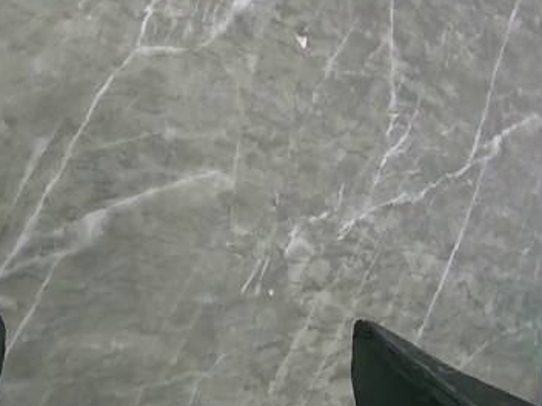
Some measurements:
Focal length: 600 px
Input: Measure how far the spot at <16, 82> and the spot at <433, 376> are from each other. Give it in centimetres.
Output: 23
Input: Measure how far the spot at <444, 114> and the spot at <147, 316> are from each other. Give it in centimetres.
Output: 30
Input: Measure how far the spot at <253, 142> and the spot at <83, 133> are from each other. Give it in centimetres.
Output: 11
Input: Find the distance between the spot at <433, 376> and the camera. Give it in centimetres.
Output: 11
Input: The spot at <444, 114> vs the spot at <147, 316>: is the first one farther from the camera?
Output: Yep
